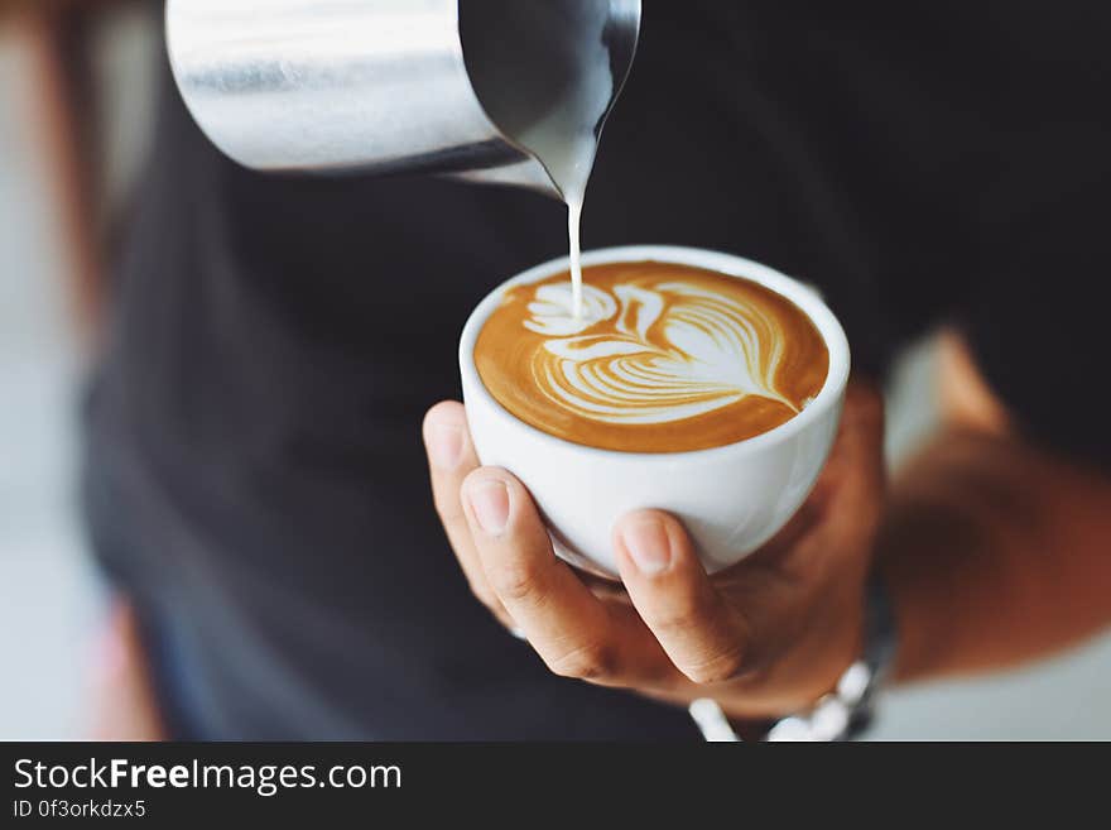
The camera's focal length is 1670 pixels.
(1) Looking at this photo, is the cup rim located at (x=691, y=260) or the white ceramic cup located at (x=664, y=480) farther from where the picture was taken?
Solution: The more distant is the cup rim.
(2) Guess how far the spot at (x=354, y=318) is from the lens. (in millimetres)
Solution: Looks like 643 millimetres.
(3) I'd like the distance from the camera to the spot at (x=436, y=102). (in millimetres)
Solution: 411 millimetres, roughly.
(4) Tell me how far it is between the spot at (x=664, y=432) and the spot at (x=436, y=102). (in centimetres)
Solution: Best guess: 10.2 centimetres.
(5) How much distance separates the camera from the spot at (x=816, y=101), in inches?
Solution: It's about 26.9 inches away.
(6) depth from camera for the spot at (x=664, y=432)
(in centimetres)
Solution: About 43.0 centimetres.
